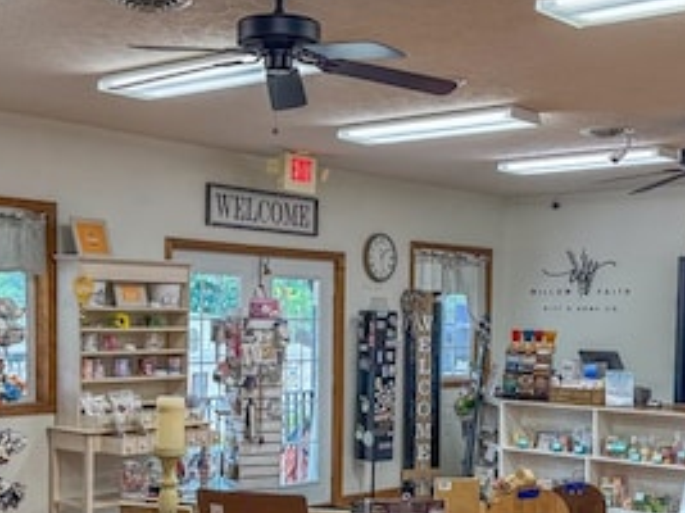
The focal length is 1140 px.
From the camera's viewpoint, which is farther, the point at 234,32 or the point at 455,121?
the point at 455,121

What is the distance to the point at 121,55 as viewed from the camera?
17.4 feet

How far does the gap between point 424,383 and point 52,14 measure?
238 inches

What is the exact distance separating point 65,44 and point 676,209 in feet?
21.4

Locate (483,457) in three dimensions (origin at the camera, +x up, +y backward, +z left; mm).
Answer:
(-1793, -10041, -1255)

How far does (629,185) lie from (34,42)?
6.36 m

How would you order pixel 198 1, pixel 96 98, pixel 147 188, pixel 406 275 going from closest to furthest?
pixel 198 1
pixel 96 98
pixel 147 188
pixel 406 275

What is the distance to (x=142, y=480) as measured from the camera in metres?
7.19

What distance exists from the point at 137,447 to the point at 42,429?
63 centimetres

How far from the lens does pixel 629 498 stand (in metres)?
8.38

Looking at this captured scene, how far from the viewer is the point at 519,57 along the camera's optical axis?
5.23m

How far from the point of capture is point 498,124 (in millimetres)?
6724

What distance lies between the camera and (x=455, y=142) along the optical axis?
7.82 m

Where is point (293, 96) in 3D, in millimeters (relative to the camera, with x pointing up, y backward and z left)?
(546, -4020, 169)

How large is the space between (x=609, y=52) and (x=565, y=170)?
3.83 m

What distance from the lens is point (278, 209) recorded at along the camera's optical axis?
28.7 feet

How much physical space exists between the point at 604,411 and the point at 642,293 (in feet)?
7.17

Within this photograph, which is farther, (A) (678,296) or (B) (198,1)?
(A) (678,296)

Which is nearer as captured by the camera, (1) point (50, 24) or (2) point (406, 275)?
(1) point (50, 24)

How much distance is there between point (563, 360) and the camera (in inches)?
423

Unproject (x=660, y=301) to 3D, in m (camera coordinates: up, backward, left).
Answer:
(-0.41, -10.17, -2.82)

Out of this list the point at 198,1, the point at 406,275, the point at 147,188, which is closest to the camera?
the point at 198,1

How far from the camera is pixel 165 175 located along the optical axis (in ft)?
25.9
